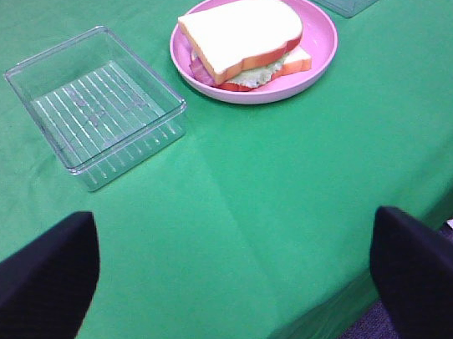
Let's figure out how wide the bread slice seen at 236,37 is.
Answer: 13.4 cm.
